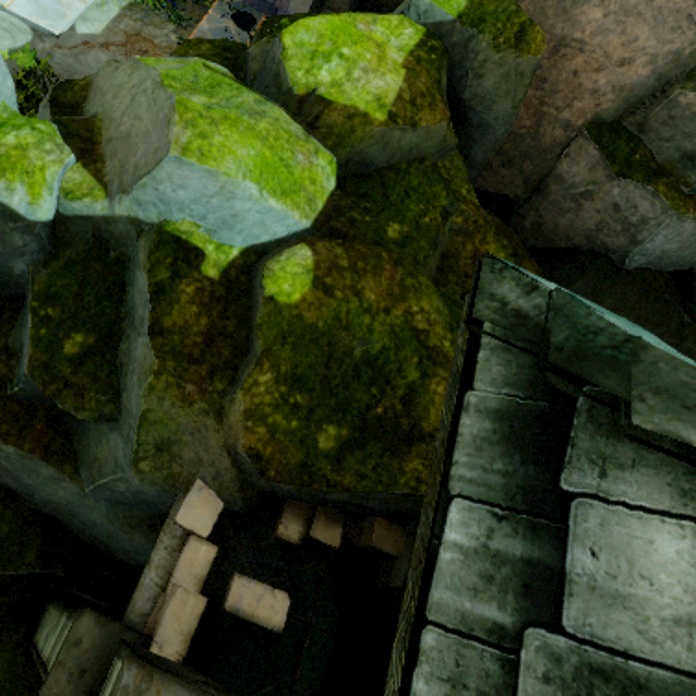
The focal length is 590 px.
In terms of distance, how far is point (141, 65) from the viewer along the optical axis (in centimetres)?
713

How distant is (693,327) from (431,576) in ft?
35.0

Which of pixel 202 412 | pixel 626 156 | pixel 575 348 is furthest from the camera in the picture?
pixel 626 156

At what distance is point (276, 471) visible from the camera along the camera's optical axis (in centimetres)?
600

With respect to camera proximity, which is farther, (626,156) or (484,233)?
(626,156)

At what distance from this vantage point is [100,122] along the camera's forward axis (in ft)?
22.9

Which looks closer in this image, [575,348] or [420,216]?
[575,348]

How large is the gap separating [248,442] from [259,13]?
11416mm

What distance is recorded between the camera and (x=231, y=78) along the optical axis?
7.41m

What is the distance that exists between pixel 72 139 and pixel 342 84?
355 cm

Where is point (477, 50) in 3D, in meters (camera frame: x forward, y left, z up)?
(8.44, -1.82, 4.31)

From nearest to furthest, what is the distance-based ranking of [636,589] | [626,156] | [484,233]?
1. [636,589]
2. [484,233]
3. [626,156]

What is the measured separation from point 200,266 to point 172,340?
3.06ft

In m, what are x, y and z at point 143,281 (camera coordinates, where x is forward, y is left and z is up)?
(6.15, 2.25, 0.73)

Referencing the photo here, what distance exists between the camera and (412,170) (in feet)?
26.7

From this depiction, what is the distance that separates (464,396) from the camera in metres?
2.42

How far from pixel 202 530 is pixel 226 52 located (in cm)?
760

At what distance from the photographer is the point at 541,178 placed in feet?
35.0

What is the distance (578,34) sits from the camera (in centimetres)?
922

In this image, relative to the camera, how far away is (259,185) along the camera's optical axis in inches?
244

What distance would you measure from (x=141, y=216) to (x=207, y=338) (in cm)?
164

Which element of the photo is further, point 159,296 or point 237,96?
point 237,96

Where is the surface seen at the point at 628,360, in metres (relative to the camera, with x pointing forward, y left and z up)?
(2.24, -0.94, -0.02)
